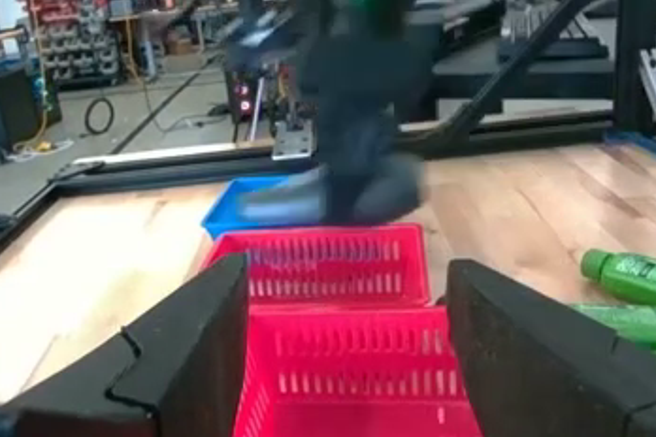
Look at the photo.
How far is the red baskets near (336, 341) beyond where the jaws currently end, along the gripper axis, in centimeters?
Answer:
23 cm
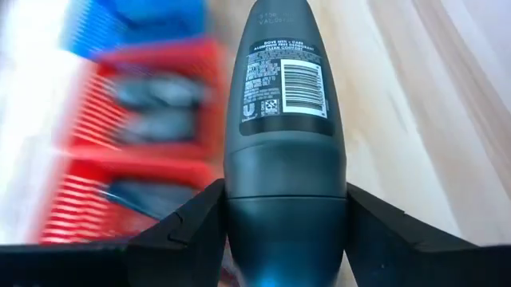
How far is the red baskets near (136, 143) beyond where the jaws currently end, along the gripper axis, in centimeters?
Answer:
16 cm
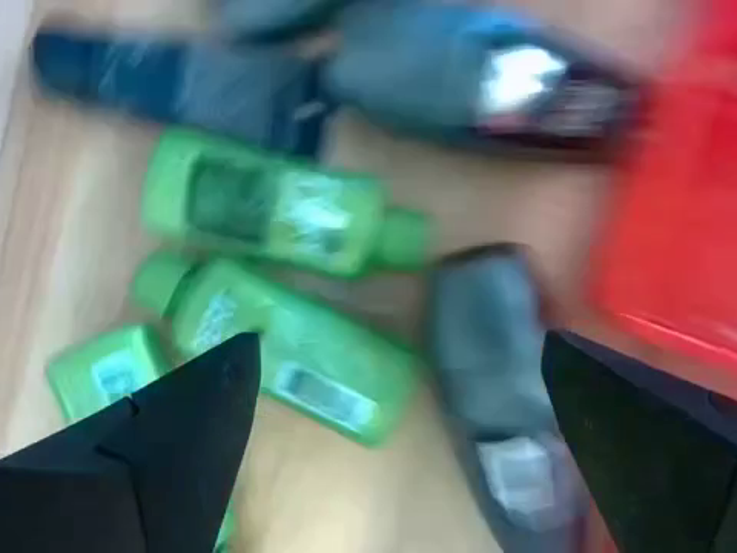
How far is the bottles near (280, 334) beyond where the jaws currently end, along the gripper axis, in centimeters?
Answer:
4 cm
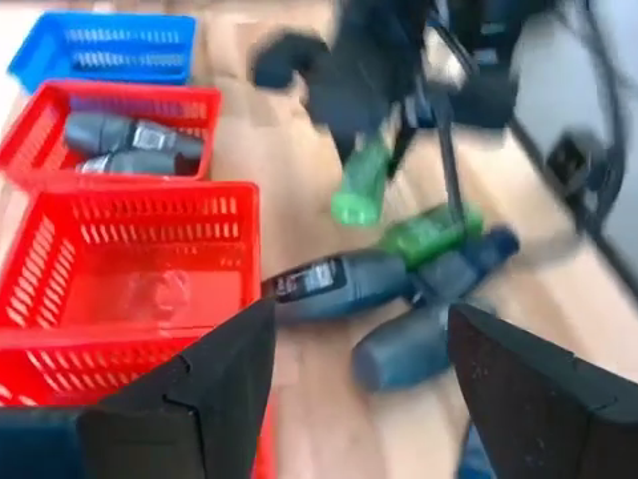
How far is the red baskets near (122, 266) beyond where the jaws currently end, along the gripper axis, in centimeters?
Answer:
23 cm
